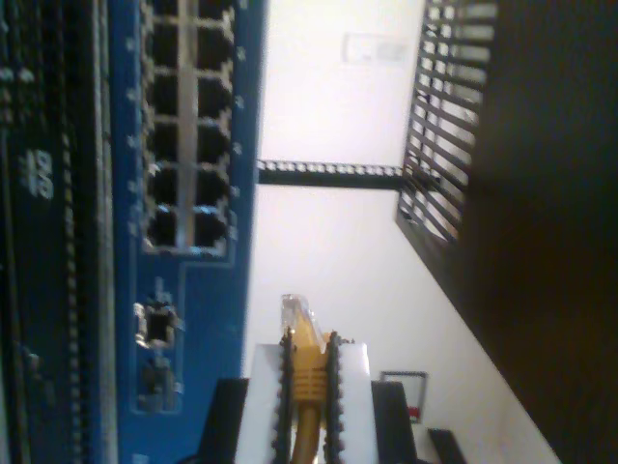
* **depth to the spot at pixel (303,218) (metres):** 2.73
* **proximity winner the spot at pixel (462,442) vs the blue switch at (188,192):** blue switch at (188,192)
* **depth order the spot at pixel (330,84) vs the spot at pixel (526,370) - farther:** spot at pixel (330,84)
* **the spot at pixel (433,331) vs the spot at pixel (357,229) depth delta (metres):** 1.13
* **the spot at pixel (577,148) z-depth (metres):** 0.28
